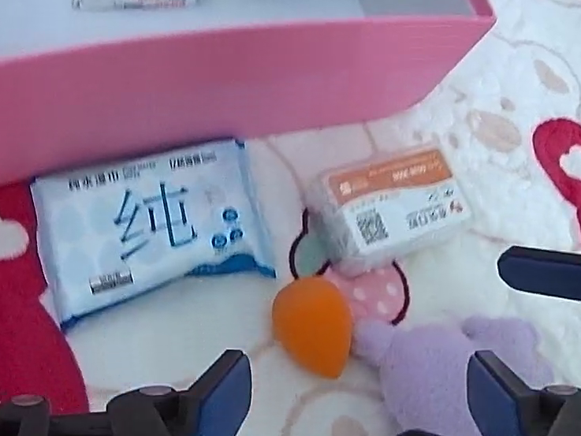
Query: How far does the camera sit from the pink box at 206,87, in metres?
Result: roughly 0.278 metres
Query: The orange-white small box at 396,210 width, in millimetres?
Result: roughly 59 millimetres
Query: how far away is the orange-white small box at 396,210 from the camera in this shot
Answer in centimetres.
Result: roughly 34.2 centimetres
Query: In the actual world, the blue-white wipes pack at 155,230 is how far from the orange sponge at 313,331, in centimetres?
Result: roughly 9.7 centimetres
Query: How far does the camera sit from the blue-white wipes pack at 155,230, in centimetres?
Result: roughly 29.7 centimetres
